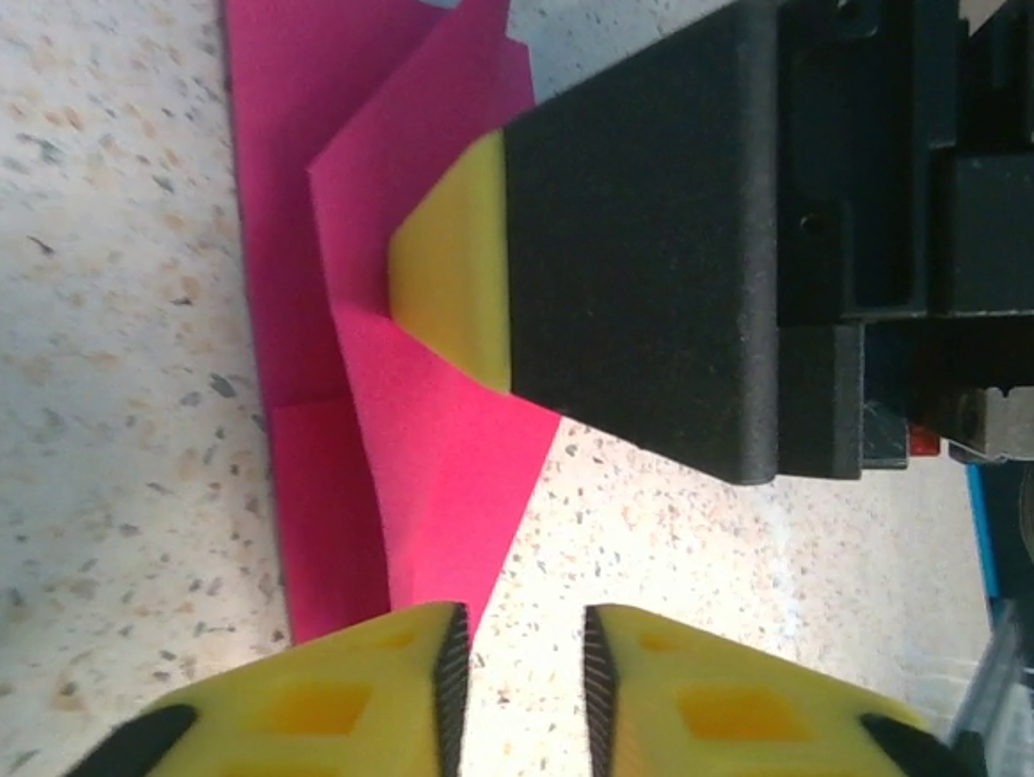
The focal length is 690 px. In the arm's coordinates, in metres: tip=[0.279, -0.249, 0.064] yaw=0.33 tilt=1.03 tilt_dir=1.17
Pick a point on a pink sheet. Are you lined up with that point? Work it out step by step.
Pink sheet: pixel (404, 466)
Going straight down, the gripper lands at: (314, 606)
Error right in the image ~ 0.015 m
Error up in the image ~ 0.026 m
Image right, in the arm's axes = (cos(yaw), sin(yaw)) = (cos(0.33), sin(0.33)) = (0.946, 0.324)
Image up, in the arm's axes = (-sin(yaw), cos(yaw)) = (-0.324, 0.946)
Move = error right * image right + error up * image up = 0.015 * (0.946, 0.324) + 0.026 * (-0.324, 0.946) = (0.006, 0.029) m
Target = tip + move = (0.279, -0.249) + (0.006, 0.029) = (0.285, -0.220) m
Distance to move = sqrt(0.006**2 + 0.029**2) = 0.030 m
Lined up (within 0.02 m)? 0.030 >= 0.02, so no
